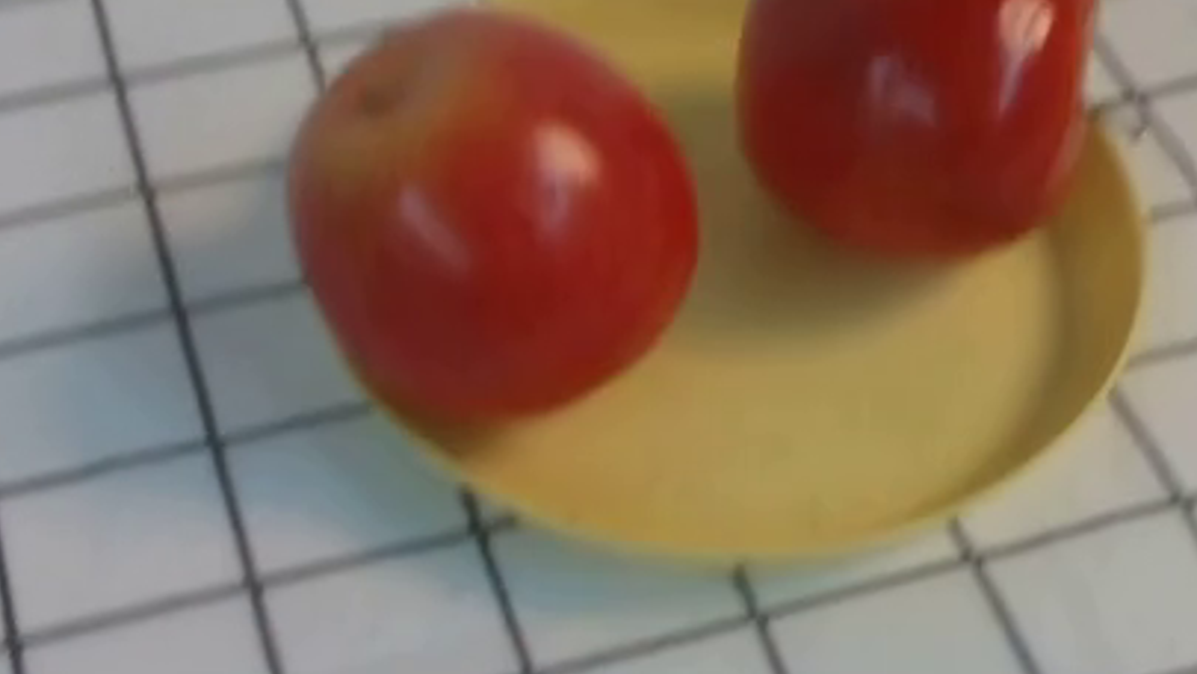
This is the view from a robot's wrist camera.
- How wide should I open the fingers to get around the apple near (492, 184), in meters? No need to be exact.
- approx. 0.08 m
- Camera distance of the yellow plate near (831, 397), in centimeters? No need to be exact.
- approx. 39 cm
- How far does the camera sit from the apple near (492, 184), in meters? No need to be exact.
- approx. 0.32 m
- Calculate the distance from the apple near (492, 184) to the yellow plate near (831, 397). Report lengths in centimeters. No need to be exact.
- approx. 10 cm
